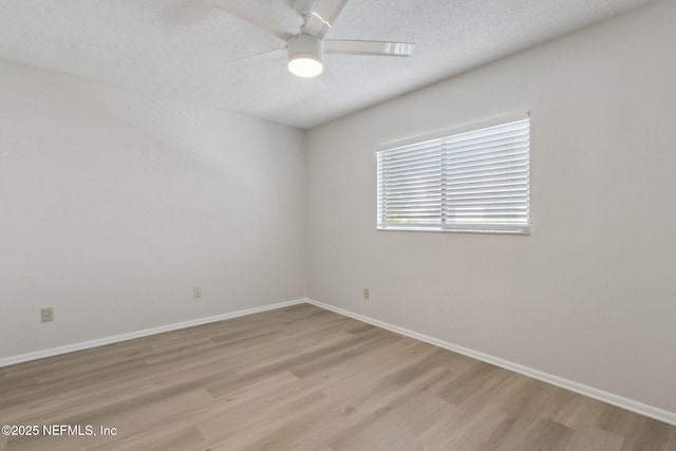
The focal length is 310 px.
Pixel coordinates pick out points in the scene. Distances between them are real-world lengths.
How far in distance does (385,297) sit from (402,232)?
0.76 m

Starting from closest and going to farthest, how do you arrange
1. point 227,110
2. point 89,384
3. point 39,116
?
point 89,384 < point 39,116 < point 227,110

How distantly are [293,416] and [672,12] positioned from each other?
3261 millimetres

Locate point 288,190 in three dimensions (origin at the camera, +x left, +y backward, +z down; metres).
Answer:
(0.69, -4.37, -0.49)

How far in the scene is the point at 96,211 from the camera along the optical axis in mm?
2941

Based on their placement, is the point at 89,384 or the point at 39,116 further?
the point at 39,116

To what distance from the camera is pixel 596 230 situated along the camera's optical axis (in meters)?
2.06

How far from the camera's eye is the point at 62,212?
2779 millimetres

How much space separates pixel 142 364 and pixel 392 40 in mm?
3222

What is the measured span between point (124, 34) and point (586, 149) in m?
3.27

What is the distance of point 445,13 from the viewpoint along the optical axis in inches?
77.2

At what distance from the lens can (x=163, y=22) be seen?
2.04 meters

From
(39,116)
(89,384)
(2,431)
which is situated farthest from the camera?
(39,116)

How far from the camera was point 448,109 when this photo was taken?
2.86 m

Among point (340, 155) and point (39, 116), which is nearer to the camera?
point (39, 116)

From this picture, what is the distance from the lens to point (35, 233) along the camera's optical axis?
2662mm

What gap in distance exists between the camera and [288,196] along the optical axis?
14.3 feet

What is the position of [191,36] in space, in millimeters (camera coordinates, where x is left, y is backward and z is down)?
(1028, -2186, -1329)

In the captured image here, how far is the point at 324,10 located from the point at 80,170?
266 cm

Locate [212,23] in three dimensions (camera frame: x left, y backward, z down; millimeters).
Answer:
(822, -2043, -1326)

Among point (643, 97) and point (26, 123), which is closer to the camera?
point (643, 97)

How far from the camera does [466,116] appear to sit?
273cm

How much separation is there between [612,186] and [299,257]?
3468 millimetres
